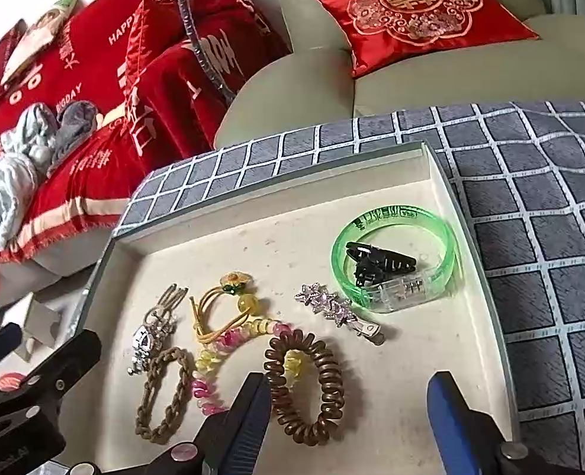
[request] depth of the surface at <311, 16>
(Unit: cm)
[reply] about 90.1 cm
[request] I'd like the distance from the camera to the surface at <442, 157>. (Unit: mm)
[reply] about 271 mm
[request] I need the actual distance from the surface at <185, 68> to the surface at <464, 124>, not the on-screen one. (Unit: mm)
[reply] about 669 mm
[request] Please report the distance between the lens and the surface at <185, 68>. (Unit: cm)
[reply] about 74.7 cm
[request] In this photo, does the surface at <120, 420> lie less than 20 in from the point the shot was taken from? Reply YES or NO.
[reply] YES
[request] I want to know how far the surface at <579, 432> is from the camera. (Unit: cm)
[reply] about 11.1 cm
